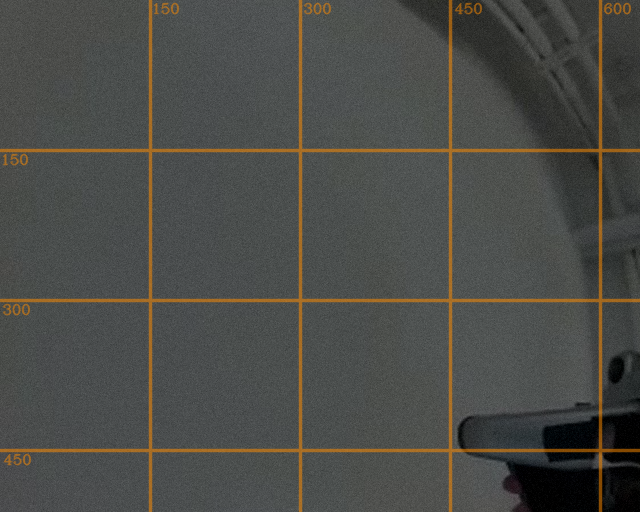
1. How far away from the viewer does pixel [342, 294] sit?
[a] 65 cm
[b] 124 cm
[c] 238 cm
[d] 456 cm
a
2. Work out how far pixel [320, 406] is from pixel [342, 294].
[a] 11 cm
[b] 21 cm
b
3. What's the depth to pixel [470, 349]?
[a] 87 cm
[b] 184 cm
a
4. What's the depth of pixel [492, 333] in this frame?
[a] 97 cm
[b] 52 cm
a
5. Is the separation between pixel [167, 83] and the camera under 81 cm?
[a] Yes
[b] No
a
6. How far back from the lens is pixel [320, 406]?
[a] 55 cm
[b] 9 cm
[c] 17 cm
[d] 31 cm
a
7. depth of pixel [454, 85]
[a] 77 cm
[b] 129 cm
b
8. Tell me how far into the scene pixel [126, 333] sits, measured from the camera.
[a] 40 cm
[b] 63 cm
a
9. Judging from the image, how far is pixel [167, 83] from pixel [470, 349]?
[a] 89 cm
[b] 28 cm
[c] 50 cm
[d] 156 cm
a
